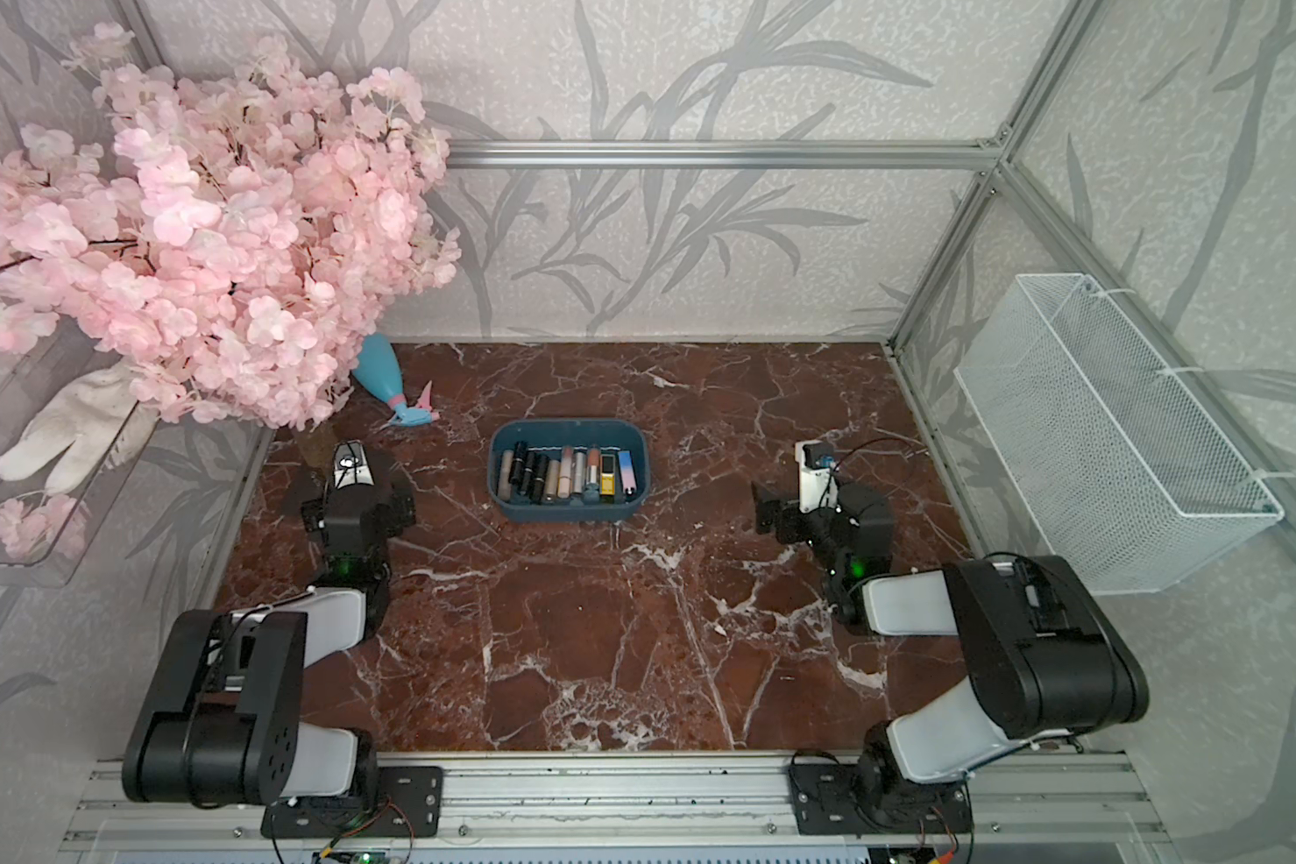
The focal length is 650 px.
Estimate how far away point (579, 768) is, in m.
0.784
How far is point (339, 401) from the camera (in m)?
0.832
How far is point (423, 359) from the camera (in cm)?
121.2
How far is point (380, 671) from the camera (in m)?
0.850
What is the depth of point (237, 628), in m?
0.499
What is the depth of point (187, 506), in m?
0.968
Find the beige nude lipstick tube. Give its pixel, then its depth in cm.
(504, 491), 100.6 cm
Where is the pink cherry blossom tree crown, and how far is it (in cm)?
(261, 283), 64.8 cm
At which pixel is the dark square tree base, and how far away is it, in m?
(311, 498), 0.854 m
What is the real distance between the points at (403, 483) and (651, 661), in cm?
40.8
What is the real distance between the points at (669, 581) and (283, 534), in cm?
58.3
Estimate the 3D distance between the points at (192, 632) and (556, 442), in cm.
64.4
